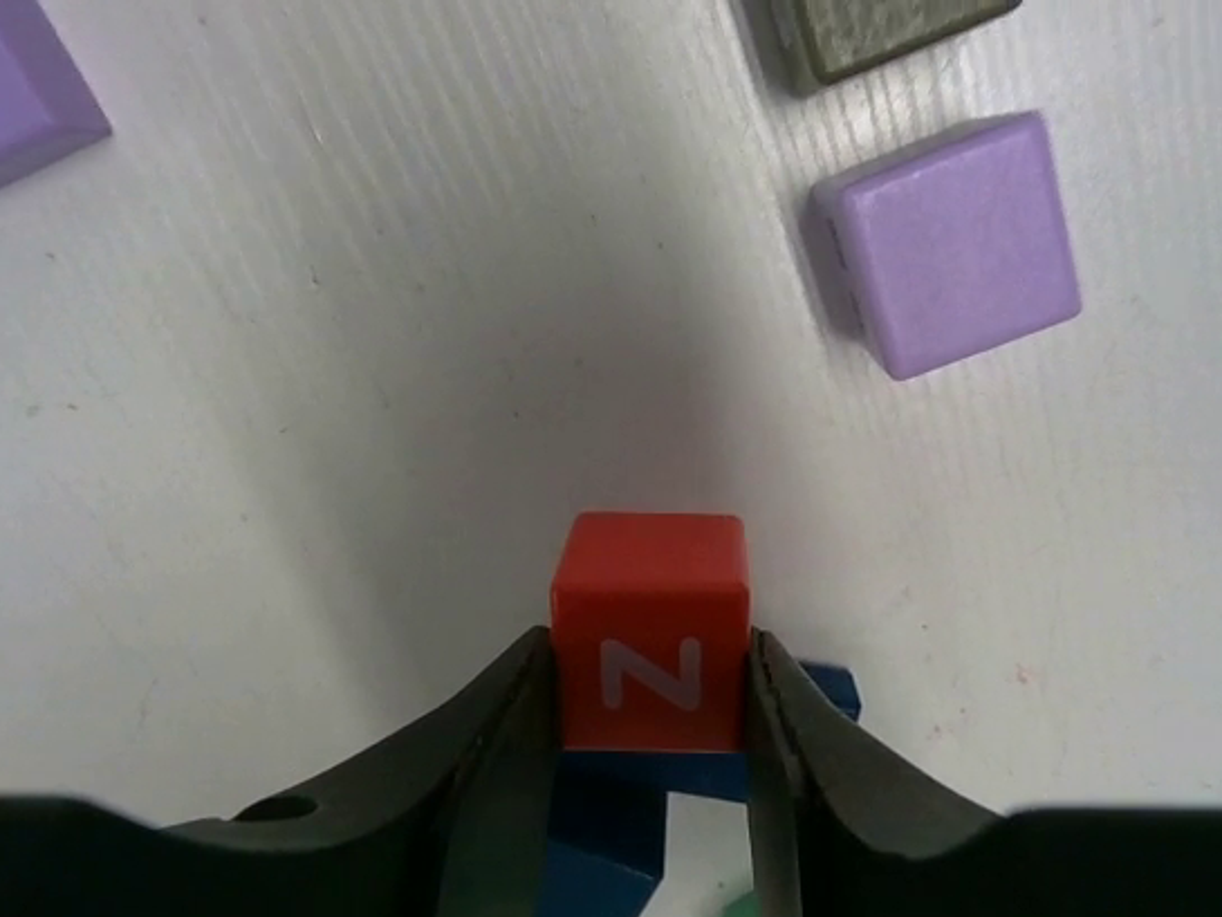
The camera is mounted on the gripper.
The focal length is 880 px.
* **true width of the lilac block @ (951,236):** 0.031 m.
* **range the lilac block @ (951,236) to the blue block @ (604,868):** 0.128 m.
